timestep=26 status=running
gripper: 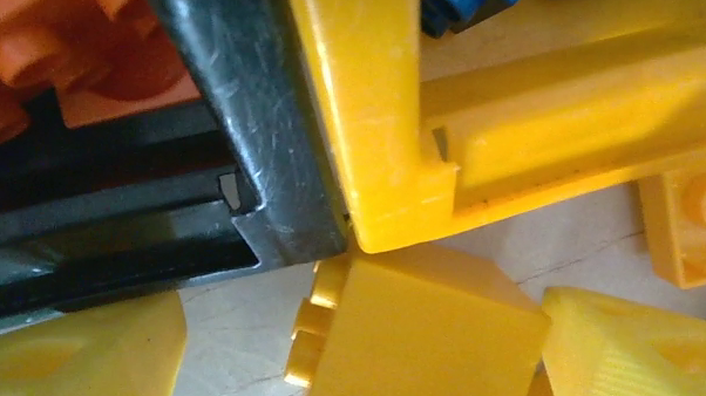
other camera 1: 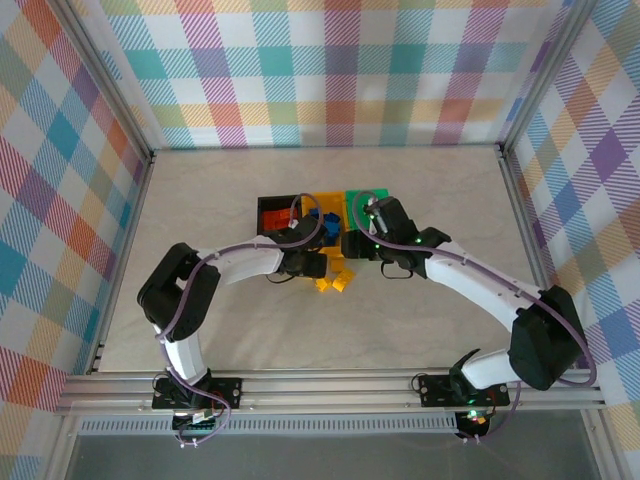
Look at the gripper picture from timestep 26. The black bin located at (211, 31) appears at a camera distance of 4 cm.
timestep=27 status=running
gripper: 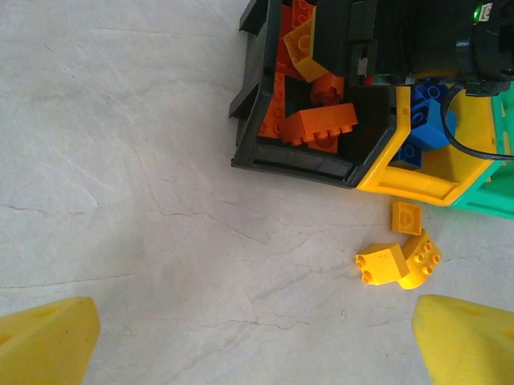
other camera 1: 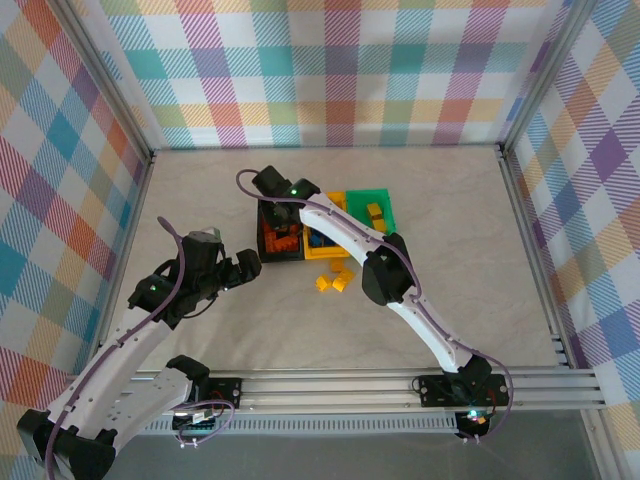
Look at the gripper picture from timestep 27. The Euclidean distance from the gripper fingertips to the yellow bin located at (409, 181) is 26 cm.
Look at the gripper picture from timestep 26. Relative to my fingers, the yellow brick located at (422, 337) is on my right.
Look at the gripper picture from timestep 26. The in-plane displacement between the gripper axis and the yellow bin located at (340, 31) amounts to 0 cm to the left and 6 cm up.
